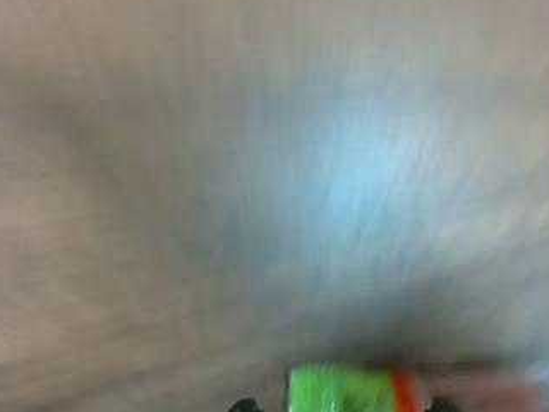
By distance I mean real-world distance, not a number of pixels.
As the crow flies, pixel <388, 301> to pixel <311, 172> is 48 millimetres.
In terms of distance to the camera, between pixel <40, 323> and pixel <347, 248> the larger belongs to pixel <347, 248>.
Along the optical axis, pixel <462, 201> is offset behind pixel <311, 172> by 33 millimetres.
